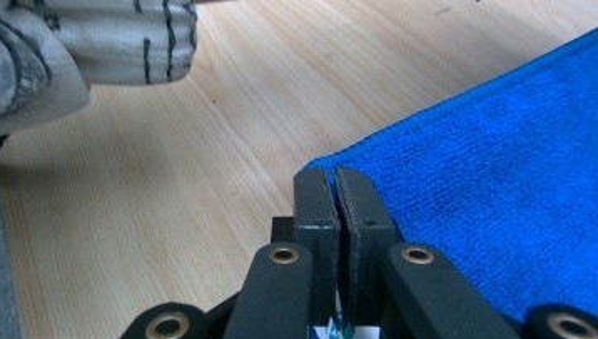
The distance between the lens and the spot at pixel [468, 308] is 55 millimetres.
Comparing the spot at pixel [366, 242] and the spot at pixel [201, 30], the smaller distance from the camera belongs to the spot at pixel [366, 242].
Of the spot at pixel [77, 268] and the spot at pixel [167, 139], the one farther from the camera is the spot at pixel [167, 139].
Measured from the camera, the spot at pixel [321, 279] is 77 millimetres away.
